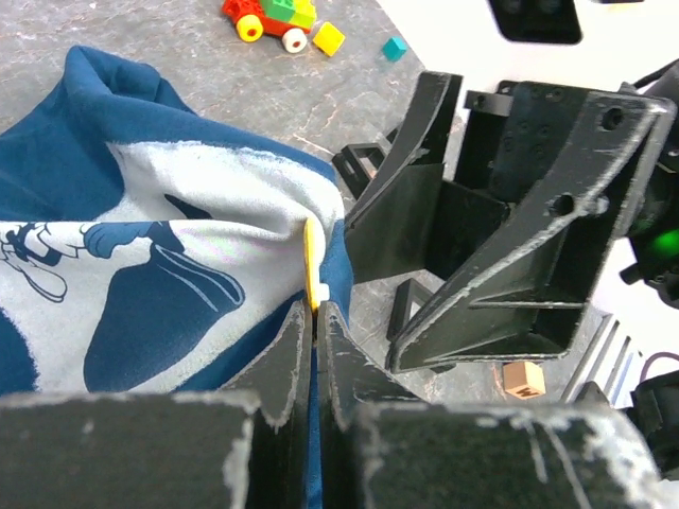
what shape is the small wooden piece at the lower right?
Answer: Block-shaped, roughly a cuboid
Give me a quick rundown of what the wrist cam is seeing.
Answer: The gripper's dark jaws are at the bottom, closed around or right at a slim yellow and white item, with a blue and white cloth behind it. Another black robot gripper or bracket is on the right. Some colorful toy blocks, a wheeled toy and a small wooden block sit on a grey surface.
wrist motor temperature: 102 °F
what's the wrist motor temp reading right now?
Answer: 102 °F
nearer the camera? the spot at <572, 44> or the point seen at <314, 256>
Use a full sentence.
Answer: Checking the spot at <572, 44> against the point seen at <314, 256>, the one with less depth is the point seen at <314, 256>.
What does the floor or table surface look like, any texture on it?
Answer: Mottled grey with fine, pale vein-like lines
